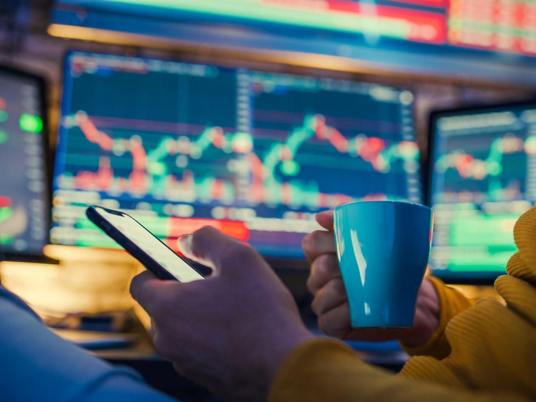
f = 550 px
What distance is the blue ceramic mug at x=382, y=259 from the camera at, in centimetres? Around 42.8 cm.
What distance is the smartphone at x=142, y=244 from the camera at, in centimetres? Around 41.9 cm.
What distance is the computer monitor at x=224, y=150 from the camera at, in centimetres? Around 91.5 cm.
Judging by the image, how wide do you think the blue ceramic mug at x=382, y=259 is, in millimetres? Best guess: 98 mm.
